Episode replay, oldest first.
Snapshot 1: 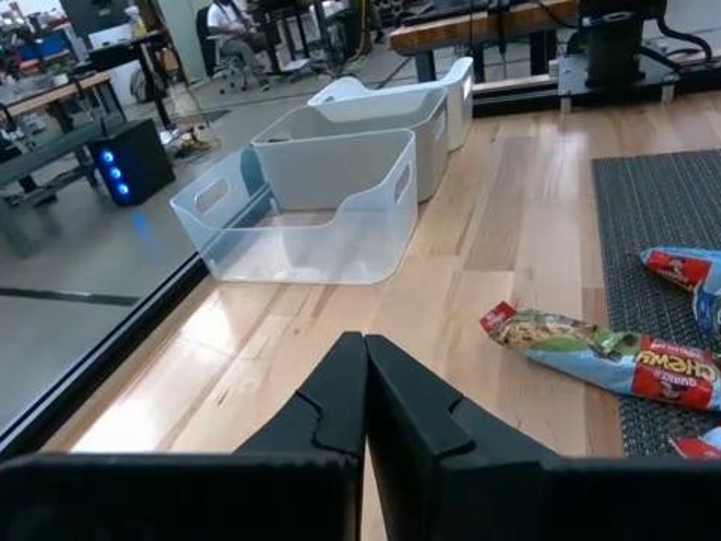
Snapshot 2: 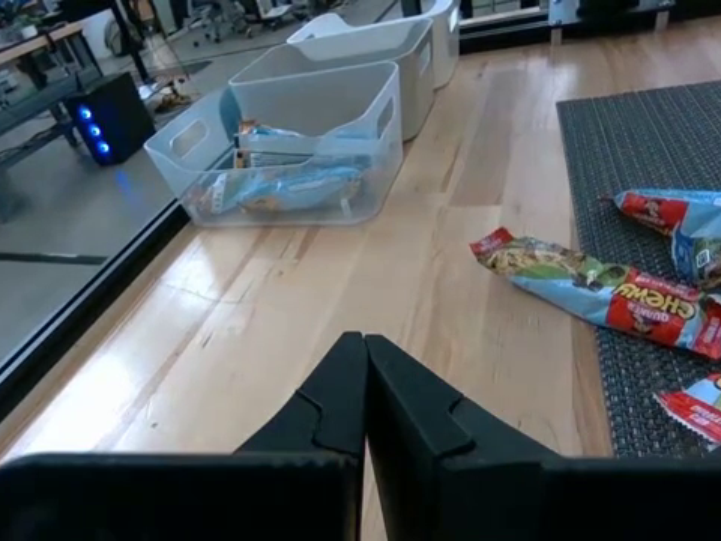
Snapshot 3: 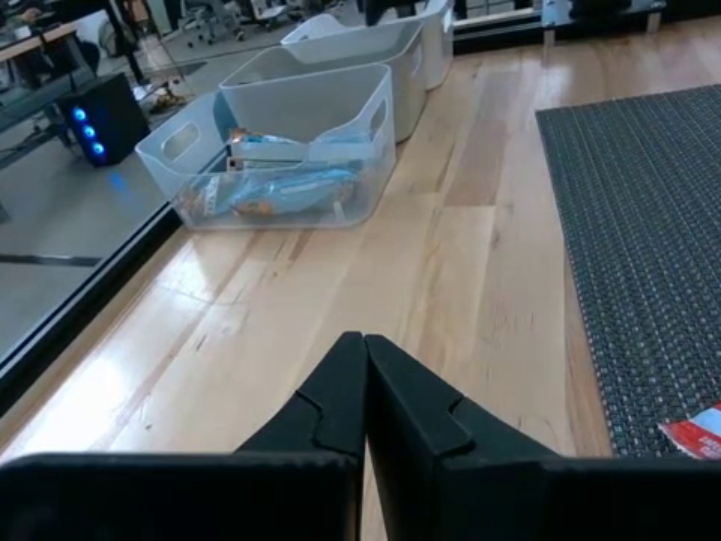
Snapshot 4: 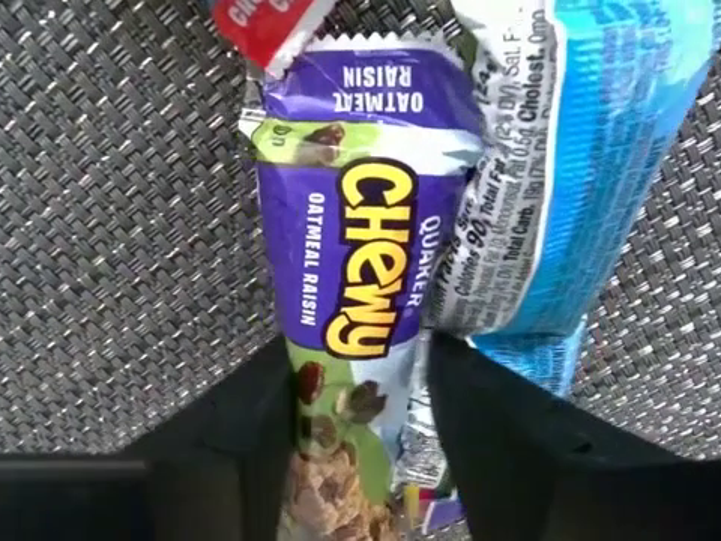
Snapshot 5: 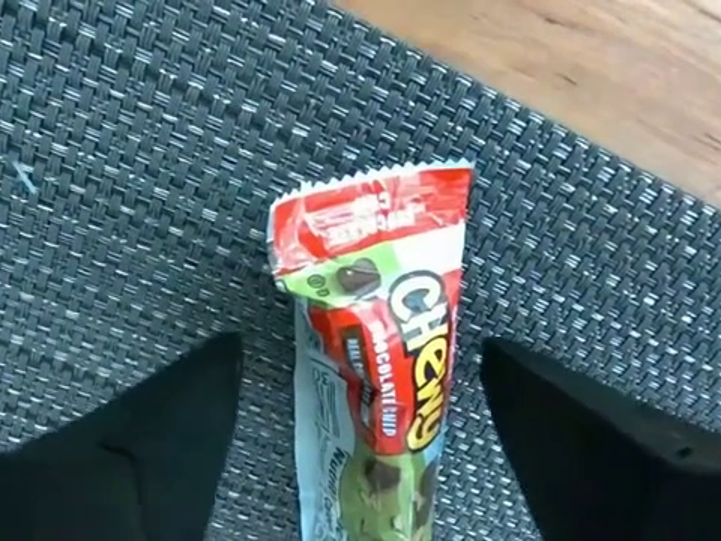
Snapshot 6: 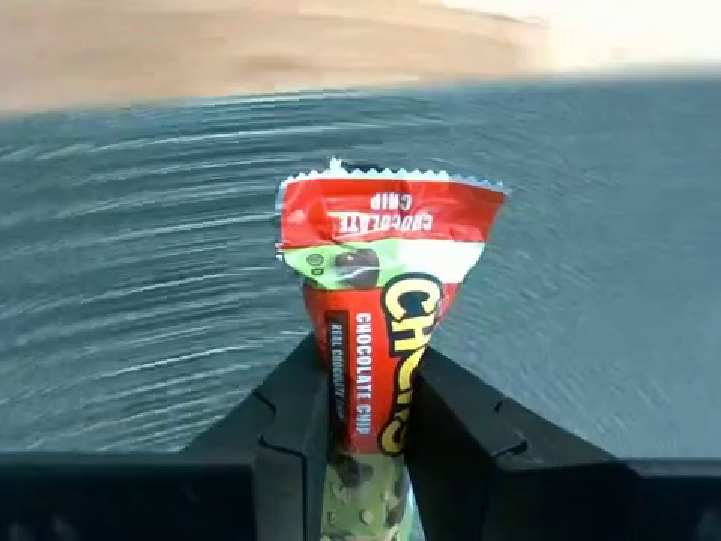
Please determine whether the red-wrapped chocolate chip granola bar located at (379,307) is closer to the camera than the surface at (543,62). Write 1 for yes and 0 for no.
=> 1
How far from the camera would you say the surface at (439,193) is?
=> ~8 cm
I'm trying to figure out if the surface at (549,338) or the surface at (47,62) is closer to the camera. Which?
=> the surface at (47,62)
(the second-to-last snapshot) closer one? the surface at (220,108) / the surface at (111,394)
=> the surface at (220,108)
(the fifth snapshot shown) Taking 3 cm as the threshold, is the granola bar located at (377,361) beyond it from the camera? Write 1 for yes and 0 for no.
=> 1
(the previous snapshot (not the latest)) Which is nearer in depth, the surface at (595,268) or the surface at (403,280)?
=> the surface at (403,280)
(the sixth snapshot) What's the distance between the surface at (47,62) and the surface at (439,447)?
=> ~11 cm
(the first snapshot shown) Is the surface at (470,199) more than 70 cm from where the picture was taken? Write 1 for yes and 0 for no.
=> 0
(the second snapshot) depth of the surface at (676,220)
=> ~28 cm
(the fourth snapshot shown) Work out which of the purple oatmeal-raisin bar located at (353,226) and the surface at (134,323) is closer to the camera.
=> the purple oatmeal-raisin bar located at (353,226)
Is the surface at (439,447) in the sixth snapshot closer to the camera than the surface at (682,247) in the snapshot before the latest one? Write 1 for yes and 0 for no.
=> 1
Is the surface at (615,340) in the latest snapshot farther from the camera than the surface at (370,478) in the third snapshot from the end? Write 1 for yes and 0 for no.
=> 1
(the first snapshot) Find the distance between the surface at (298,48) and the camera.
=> ~409 cm
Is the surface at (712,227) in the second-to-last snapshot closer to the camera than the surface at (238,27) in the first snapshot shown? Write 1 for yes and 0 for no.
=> 1
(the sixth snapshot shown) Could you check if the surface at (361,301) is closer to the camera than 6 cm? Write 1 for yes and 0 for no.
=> 0
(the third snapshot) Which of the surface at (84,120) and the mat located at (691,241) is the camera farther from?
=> the surface at (84,120)
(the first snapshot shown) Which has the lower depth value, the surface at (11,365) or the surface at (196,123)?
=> the surface at (11,365)
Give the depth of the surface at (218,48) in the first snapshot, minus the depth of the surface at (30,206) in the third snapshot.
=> 125 cm
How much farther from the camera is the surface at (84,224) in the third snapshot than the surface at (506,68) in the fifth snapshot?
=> 227 cm
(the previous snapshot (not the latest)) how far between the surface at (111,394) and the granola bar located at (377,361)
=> ~8 cm
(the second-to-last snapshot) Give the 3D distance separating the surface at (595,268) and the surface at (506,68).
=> ~5 cm
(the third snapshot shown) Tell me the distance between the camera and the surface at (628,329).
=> ~25 cm
